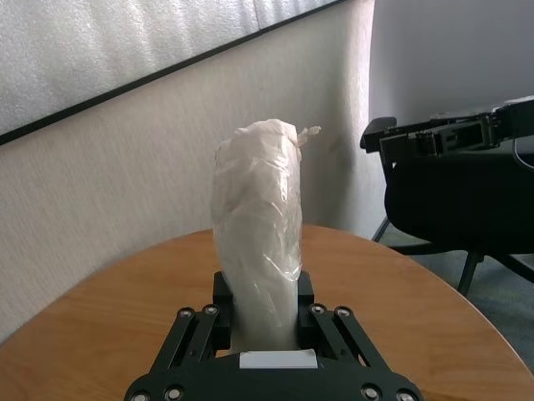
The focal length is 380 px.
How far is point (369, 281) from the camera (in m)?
0.440
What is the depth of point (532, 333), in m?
1.141
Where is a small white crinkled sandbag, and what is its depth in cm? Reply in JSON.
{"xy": [256, 183], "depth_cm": 16.5}
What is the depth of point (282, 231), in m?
0.159
